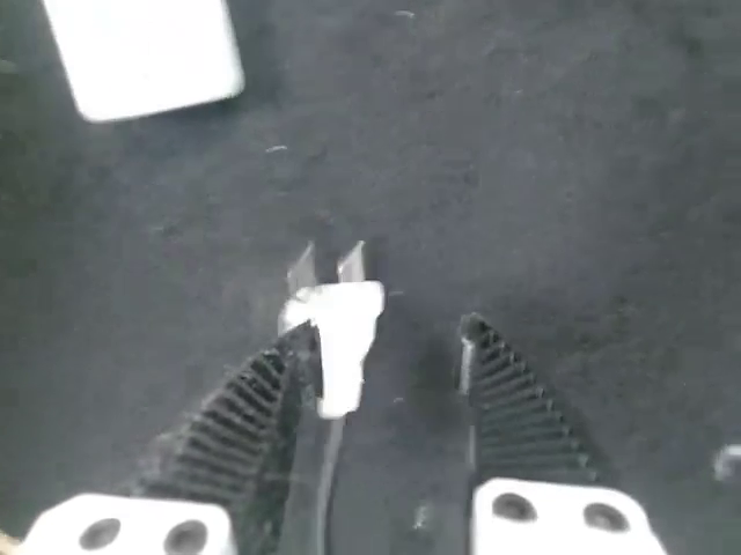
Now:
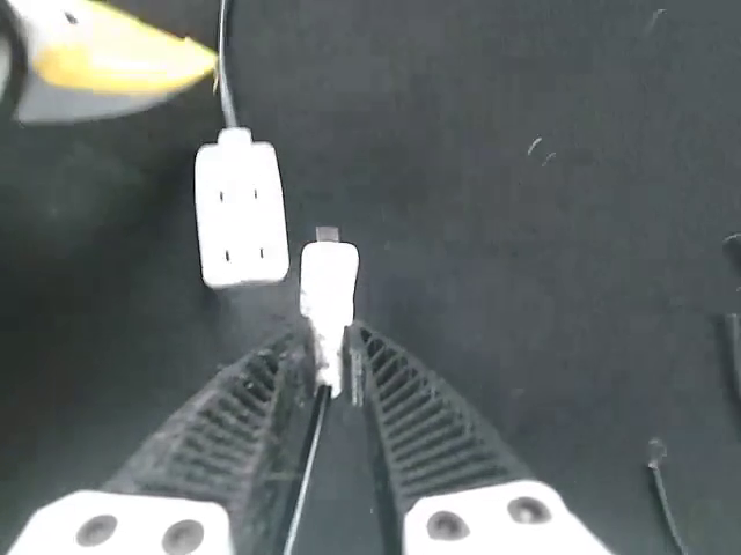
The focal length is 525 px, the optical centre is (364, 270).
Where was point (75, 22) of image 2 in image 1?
out of view
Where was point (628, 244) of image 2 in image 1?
out of view
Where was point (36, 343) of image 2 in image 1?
out of view
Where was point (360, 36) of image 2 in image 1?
out of view
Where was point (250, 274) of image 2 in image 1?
[166, 98]
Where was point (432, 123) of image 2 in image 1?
out of view
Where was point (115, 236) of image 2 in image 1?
out of view
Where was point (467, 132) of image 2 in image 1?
out of view
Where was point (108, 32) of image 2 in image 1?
out of view
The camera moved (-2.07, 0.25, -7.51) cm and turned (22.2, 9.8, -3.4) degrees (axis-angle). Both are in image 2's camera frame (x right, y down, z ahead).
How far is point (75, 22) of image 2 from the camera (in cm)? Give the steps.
Same point in image 1: out of view, so can't triangulate
Depth by eye ≈ 12.2 cm
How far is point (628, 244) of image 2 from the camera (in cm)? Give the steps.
Same point in image 1: out of view, so can't triangulate
Depth by eye ≈ 23.2 cm
